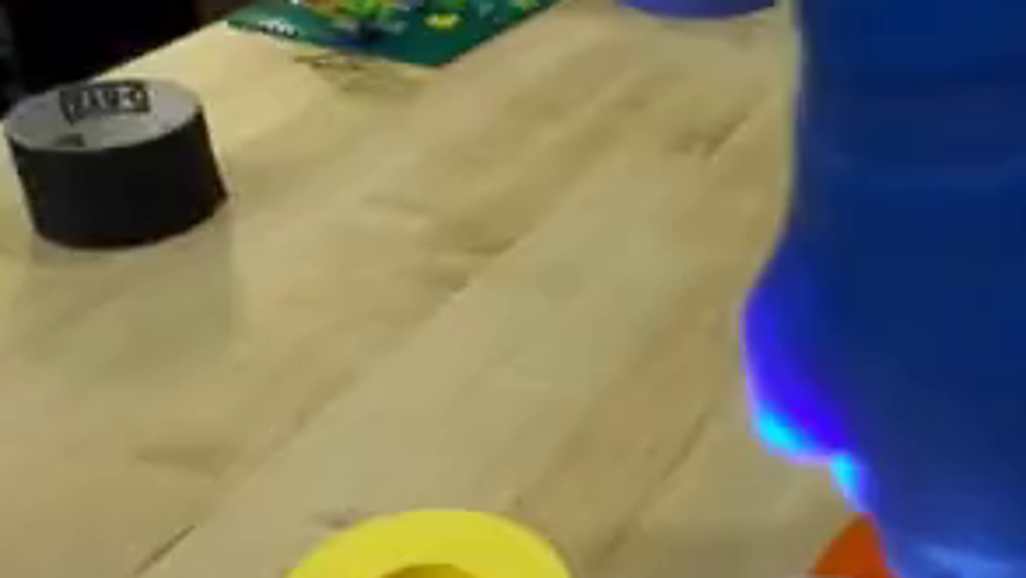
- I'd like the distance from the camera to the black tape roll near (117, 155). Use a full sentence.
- From where the picture was taken, the black tape roll near (117, 155) is about 56.8 centimetres away.
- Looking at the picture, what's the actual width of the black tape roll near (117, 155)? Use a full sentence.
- The real-world width of the black tape roll near (117, 155) is close to 8.3 centimetres.
